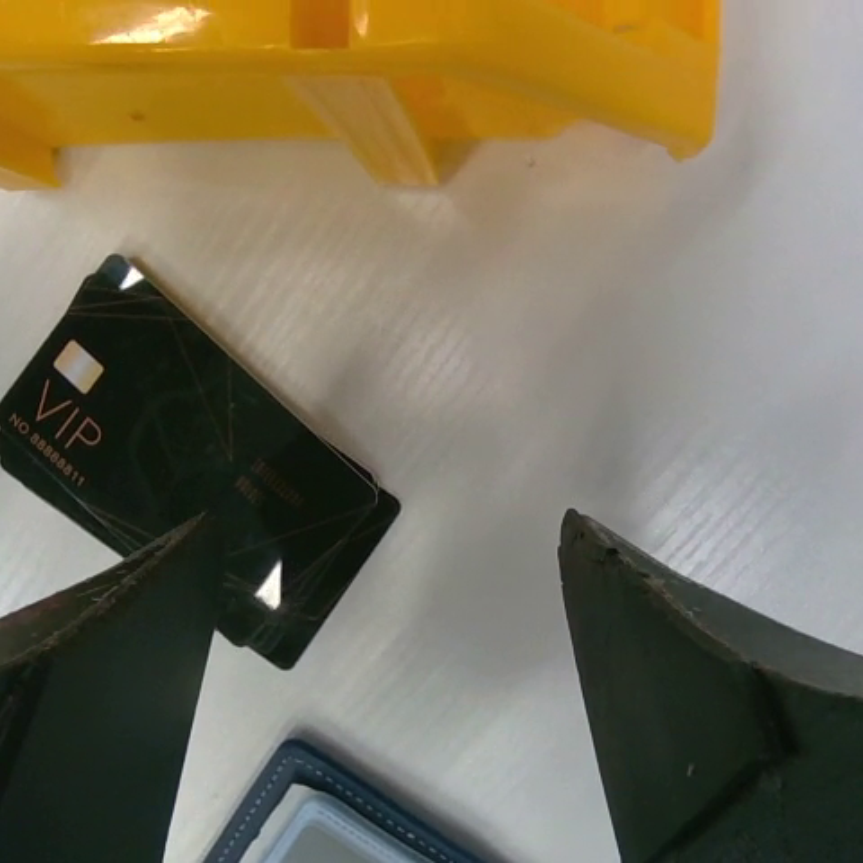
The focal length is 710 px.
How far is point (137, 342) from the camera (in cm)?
16.7
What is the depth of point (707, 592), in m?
0.103
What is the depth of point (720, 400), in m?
0.153
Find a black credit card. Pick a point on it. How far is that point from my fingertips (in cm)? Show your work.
Where the fingertips would meet: pixel (392, 533), depth ≈ 14.9 cm
Black credit card: pixel (135, 427), depth ≈ 17.0 cm
Forward = object depth - fingertip depth = 17.0 - 14.9 = 2.1 cm
Right of the fingertips ≈ -6.2 cm
Down from the fingertips ≈ -2.3 cm
Total distance = sqrt(forward^2 + right^2 + down^2) = sqrt(2.1^2 + (-6.2)^2 + (-2.3)^2) = 6.9 cm
